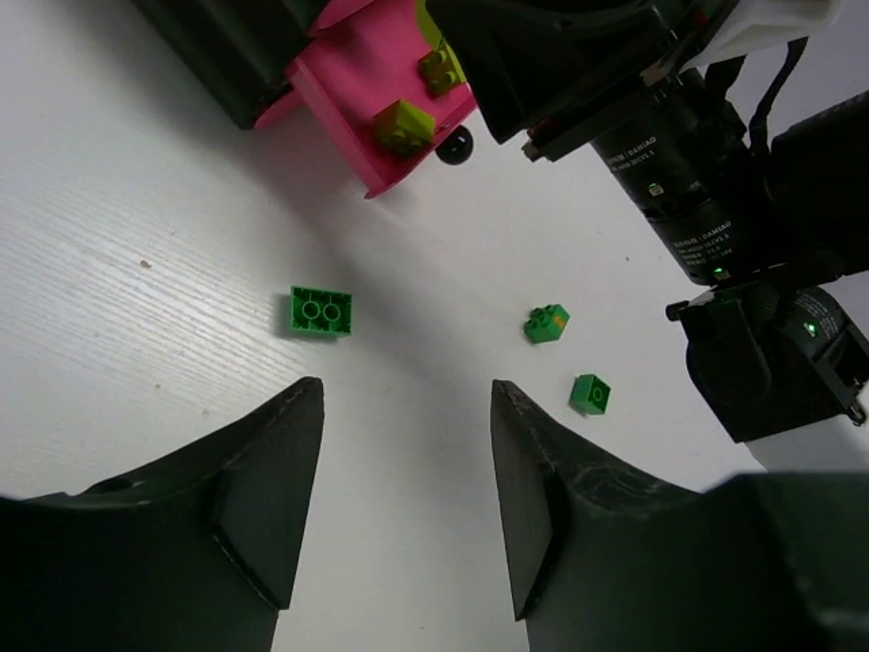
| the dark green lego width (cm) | 4.5 |
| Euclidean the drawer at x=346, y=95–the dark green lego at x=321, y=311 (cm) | 15.3 |
